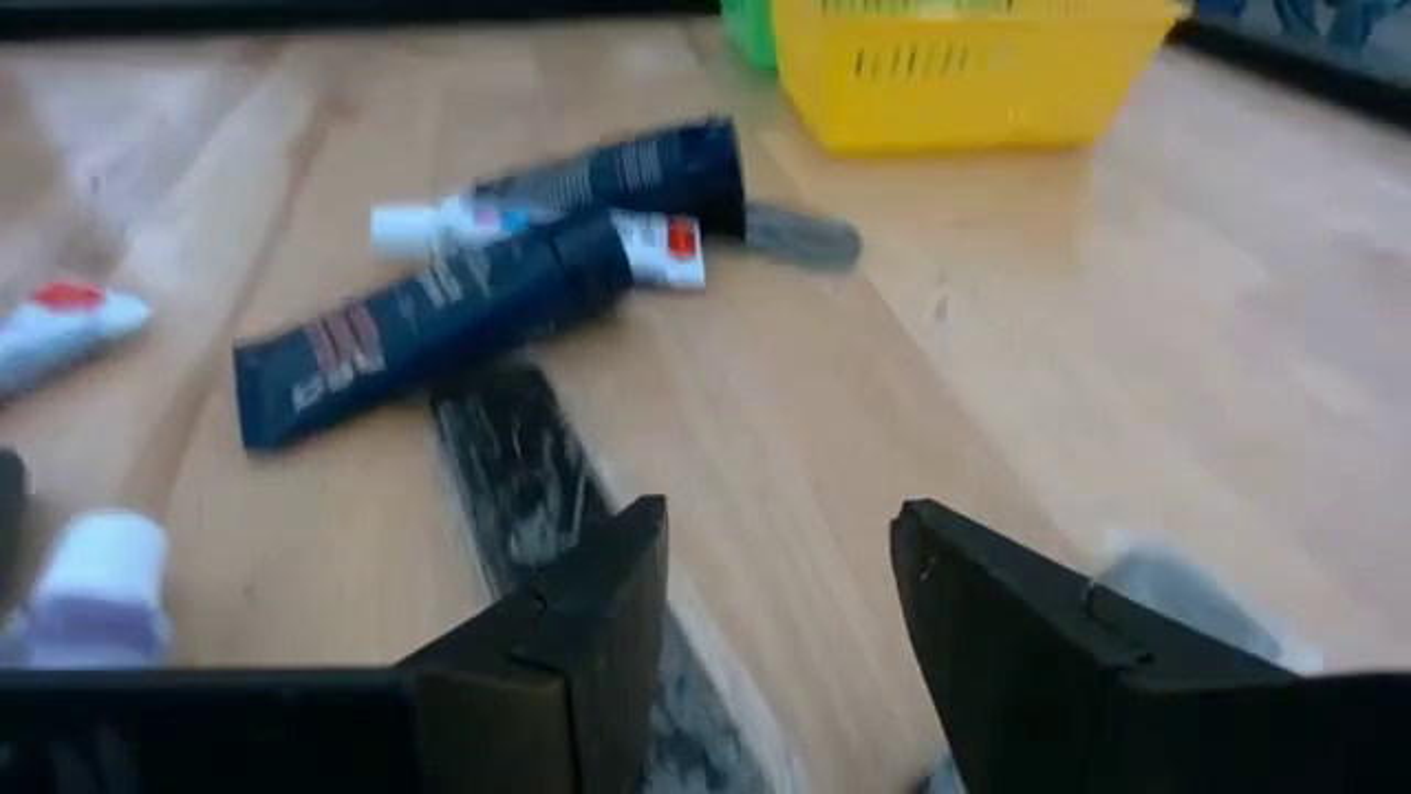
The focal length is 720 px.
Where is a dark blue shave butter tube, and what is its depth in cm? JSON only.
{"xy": [501, 294], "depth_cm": 18.1}
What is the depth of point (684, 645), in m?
0.13
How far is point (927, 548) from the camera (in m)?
0.09
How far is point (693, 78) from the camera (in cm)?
38.6
